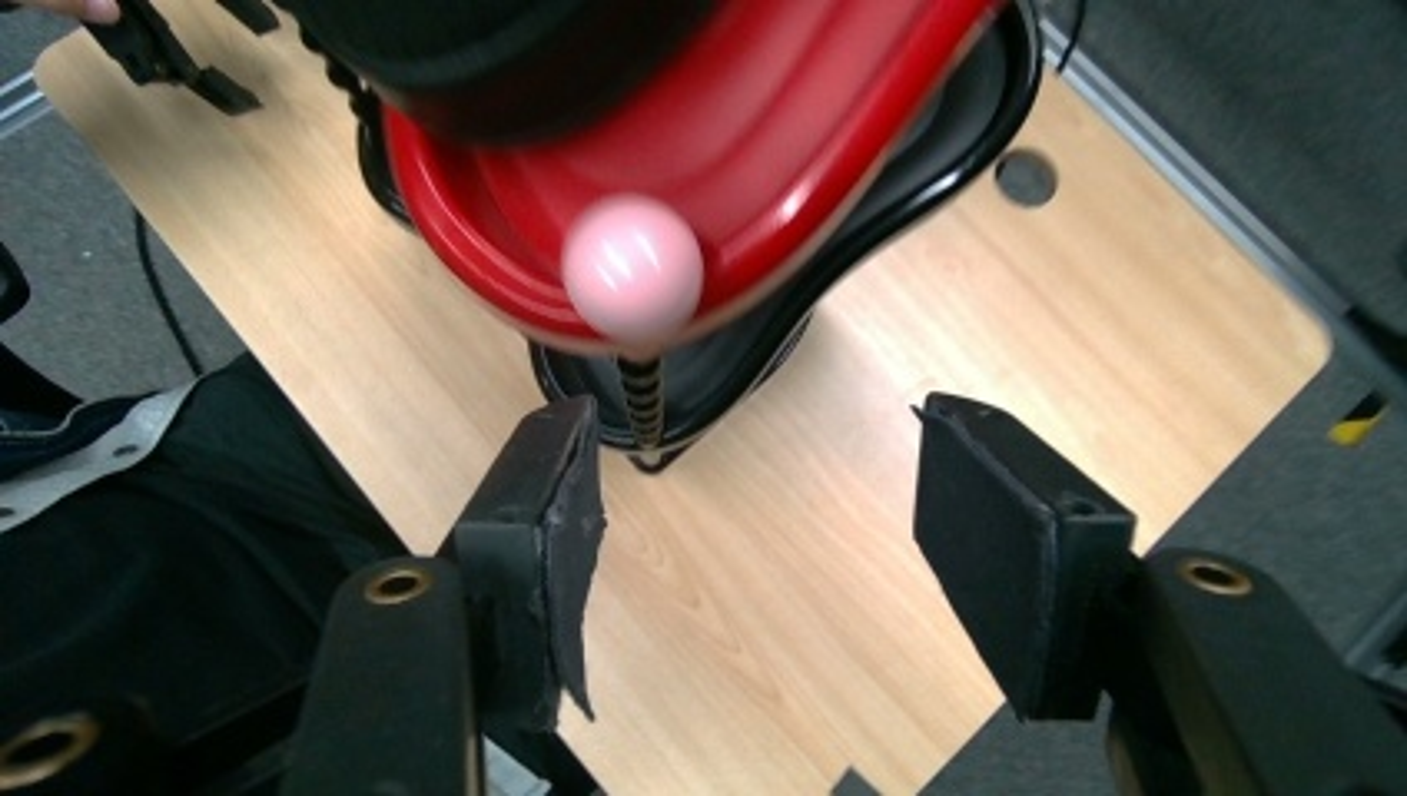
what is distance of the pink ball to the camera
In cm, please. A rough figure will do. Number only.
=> 15
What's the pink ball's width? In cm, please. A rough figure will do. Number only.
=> 3
